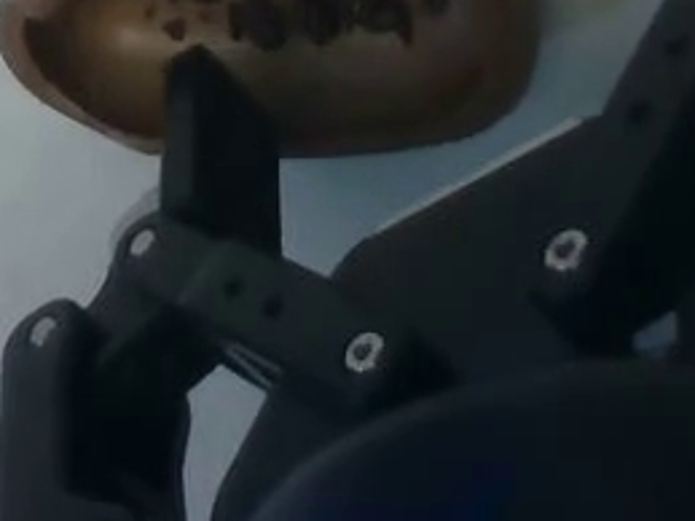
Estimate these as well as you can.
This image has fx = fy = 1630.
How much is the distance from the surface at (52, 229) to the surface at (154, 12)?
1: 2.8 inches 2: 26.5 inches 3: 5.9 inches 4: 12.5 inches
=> 1: 2.8 inches
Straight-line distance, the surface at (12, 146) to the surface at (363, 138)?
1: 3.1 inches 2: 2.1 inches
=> 1: 3.1 inches
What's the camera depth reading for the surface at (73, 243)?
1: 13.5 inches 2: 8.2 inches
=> 1: 13.5 inches
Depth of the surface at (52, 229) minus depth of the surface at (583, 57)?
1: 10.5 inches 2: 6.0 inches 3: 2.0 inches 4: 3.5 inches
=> 3: 2.0 inches
